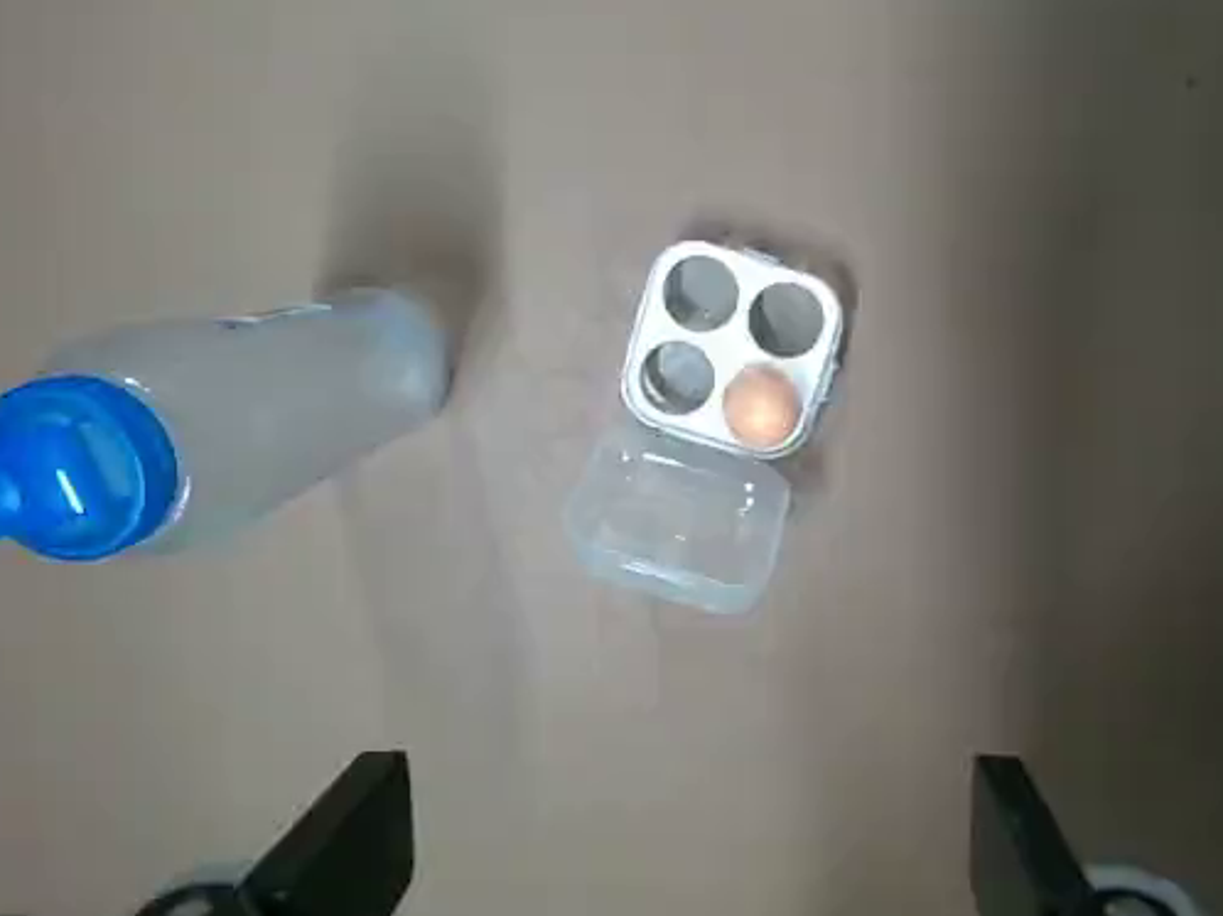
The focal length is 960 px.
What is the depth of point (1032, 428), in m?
0.54
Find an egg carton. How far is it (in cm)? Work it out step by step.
Position in the image: (725, 310)
Edges: (634, 322), (831, 375)
Size in the image = √((831 - 634)² + (375 - 322)²) = 204 px
Actual size ≈ 10.9 cm
Depth = focal length · actual size / size in the image = 960 · 10.9 / 204 = 51.3 cm
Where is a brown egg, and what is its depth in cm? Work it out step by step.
Position in the image: (757, 399)
Edges: (733, 378), (789, 434)
Size in the image = √((789 - 733)² + (434 - 378)²) = 79 px
Actual size ≈ 4.1 cm
Depth = focal length · actual size / size in the image = 960 · 4.1 / 79 = 49.8 cm
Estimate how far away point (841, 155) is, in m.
0.51
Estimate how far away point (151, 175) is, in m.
0.53
